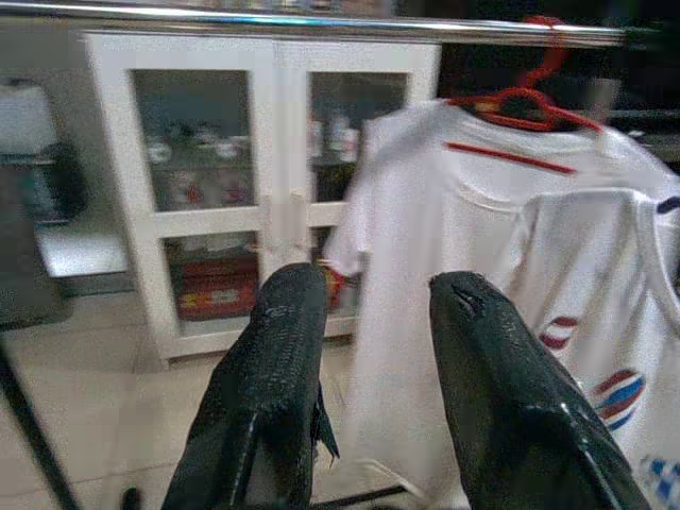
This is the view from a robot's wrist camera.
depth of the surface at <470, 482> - 0.07m
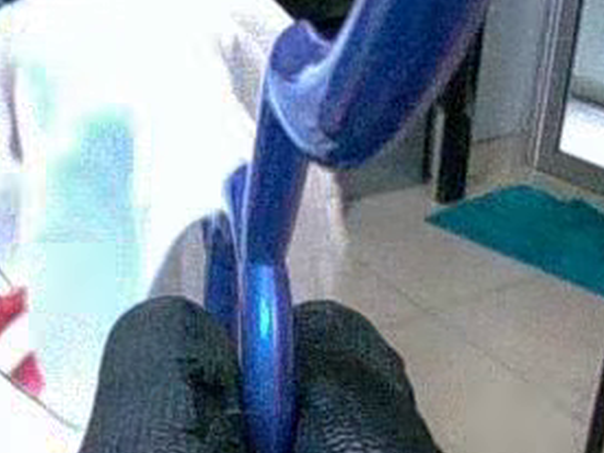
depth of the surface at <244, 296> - 0.08m
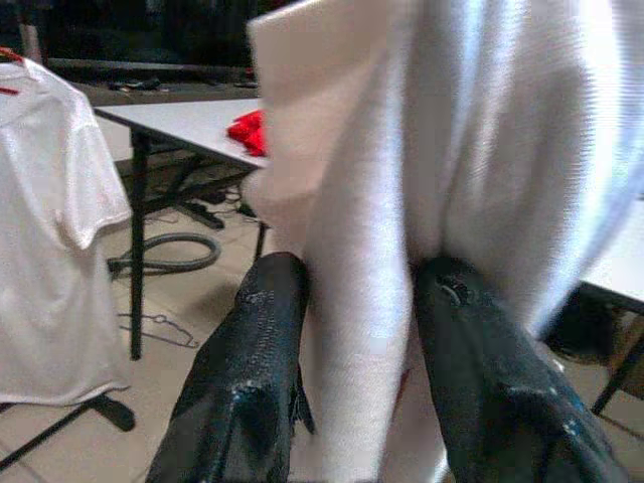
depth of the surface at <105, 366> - 0.96m
